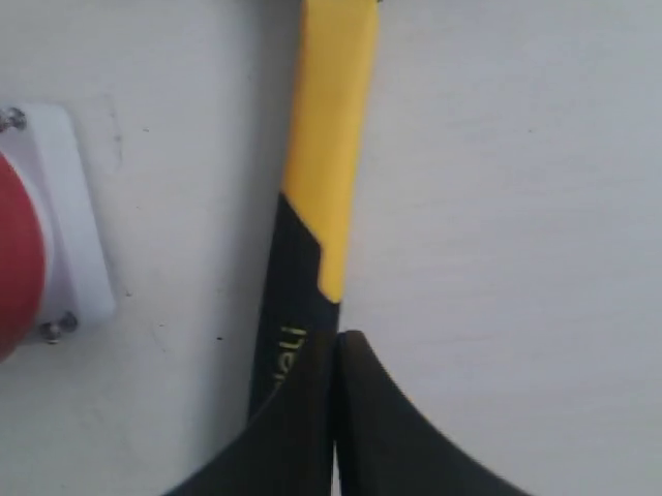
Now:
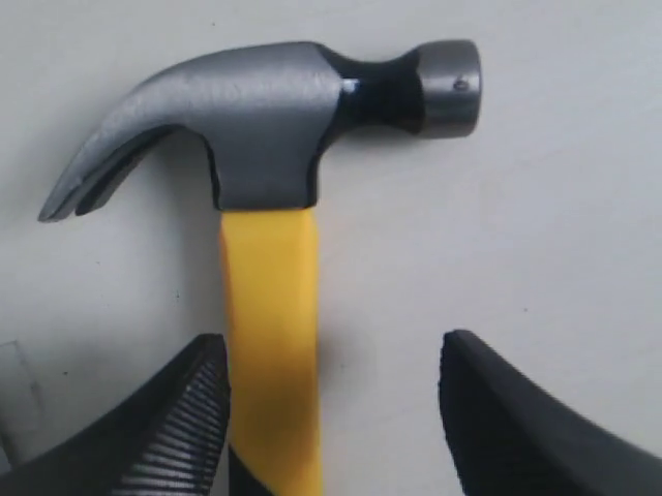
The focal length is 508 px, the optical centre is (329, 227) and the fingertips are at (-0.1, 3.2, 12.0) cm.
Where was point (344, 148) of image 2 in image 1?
out of view
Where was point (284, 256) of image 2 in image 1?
[351, 33]
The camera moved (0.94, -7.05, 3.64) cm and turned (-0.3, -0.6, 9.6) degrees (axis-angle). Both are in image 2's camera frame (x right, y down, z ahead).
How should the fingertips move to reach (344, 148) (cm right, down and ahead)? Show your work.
Match in image 1: out of view, so can't triangulate
Estimated depth ~ 14.6 cm
Right of the camera = (x - centre x) * depth / focal length = (344 - 329) * 14.6 / 508 = 0.4 cm
Down from the camera = (y - centre y) * depth / focal length = (148 - 227) * 14.6 / 508 = -2.3 cm
Offset = (right, down, depth) - fingertips = (0.4, -2.3, 14.6) - (-0.1, 3.2, 12.0) = (0.5, -5.5, 2.6) cm
Would the fingertips close on that exact spot? no
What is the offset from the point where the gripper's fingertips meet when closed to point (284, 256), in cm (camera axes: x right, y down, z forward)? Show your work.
Match in image 1: (351, 33)
Lens distortion: small
Without the rotation = (351, 33) rotated by (0.3, 0.6, -9.6) degrees = (323, 29)
Shift in y = 29 - 256 = -227 px
Pixels from centre = 29 - 227 = -198 px
Depth = (focal length * move down - pixels from centre * move ahead) / shift = (508 * (-7.05) - (-198) * 3.64) / (-227) = (-3581.4 - (-720.72)) / (-227) = -2860.68 / (-227) = 12.6 cm
Right of the camera = (x - centre x) * depth / focal length = (284 - 329) * 12.6 / 508 = -1.1 cm
Down from the camera = (y - centre y) * depth / focal length = (256 - 227) * 12.6 / 508 = 0.7 cm
Offset = (right, down, depth) - fingertips = (-1.1, 0.7, 12.6) - (-0.1, 3.2, 12.0) = (-1.0, -2.5, 0.6) cm
Would the fingertips close on that exact spot? no
